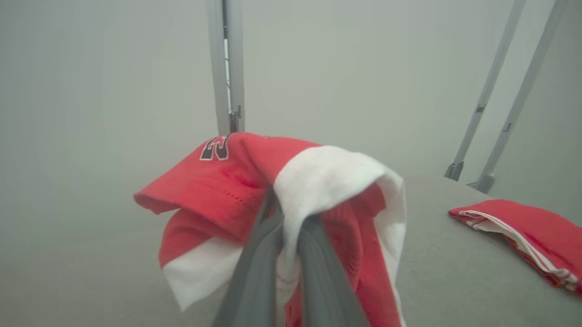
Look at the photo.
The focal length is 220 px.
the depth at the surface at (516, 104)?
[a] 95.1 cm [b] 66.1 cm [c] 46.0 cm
a
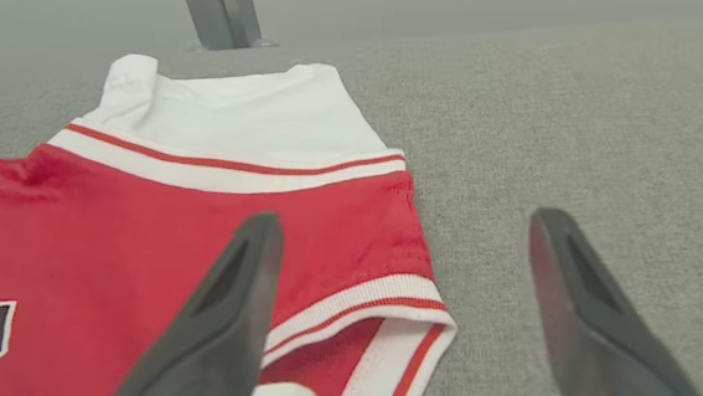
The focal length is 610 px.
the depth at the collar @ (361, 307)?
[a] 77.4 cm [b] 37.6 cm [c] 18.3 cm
c
